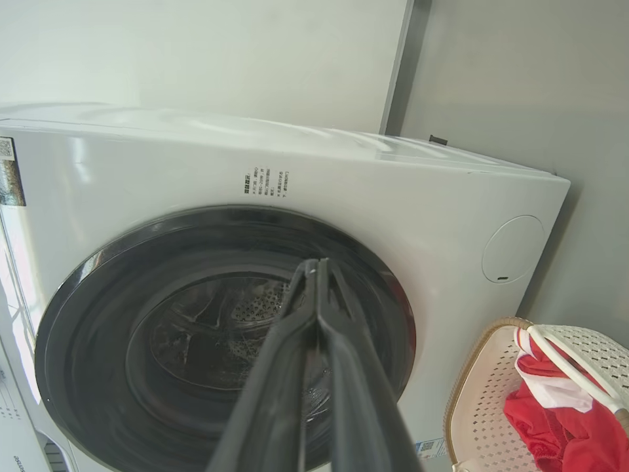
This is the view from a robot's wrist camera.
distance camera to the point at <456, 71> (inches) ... 31.5
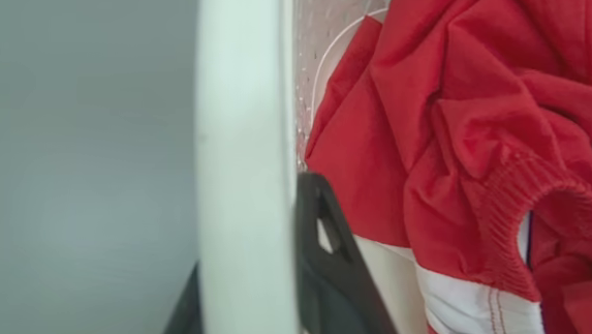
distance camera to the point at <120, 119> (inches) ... 9.6
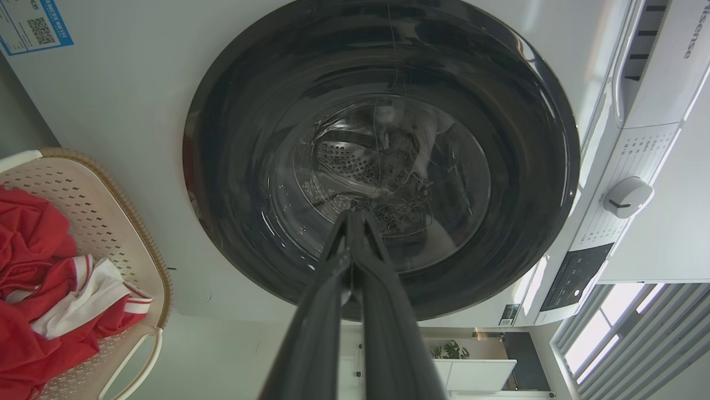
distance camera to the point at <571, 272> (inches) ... 18.2
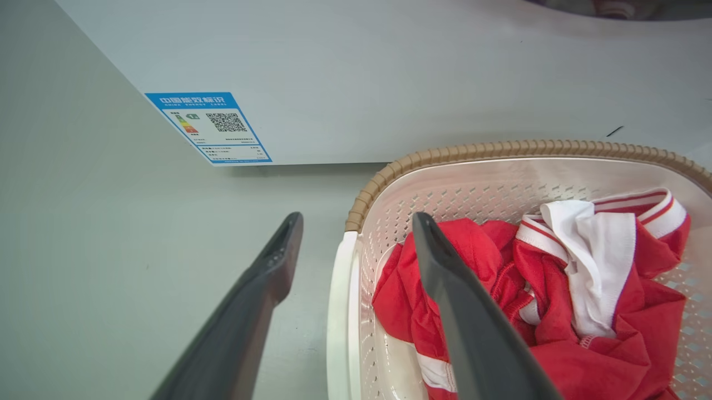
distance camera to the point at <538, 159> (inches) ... 7.7
